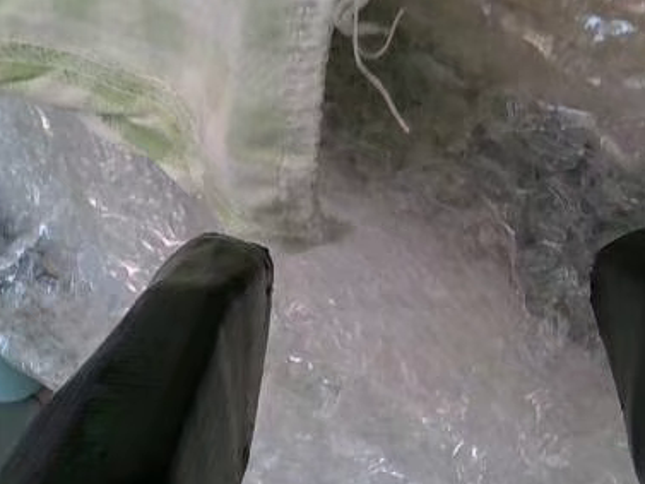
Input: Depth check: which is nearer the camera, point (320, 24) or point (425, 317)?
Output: point (320, 24)
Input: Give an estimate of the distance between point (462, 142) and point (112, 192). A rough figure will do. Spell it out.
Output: five inches
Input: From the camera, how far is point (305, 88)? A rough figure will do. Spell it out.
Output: three inches
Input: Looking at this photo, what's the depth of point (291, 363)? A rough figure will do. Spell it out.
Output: seven inches
